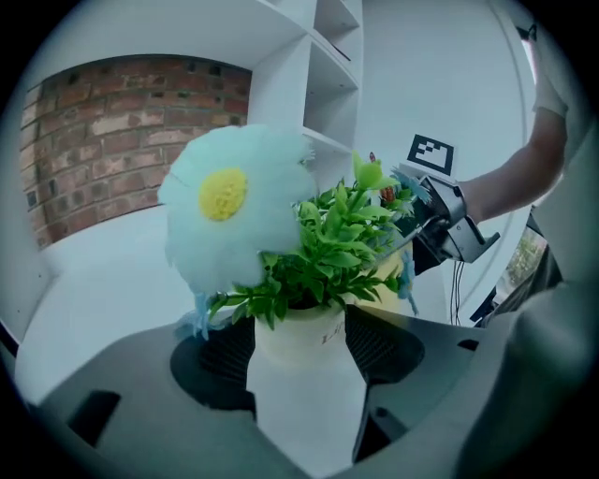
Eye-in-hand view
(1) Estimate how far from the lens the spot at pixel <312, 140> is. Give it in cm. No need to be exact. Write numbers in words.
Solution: Thirty-two centimetres
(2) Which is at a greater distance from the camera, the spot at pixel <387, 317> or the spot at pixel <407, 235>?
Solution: The spot at pixel <407, 235>
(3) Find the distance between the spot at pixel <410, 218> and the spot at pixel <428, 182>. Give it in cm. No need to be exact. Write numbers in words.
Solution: Four centimetres
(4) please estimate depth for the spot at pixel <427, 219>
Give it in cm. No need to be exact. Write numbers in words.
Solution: Twelve centimetres
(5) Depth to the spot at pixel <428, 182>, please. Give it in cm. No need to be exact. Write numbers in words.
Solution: Twelve centimetres
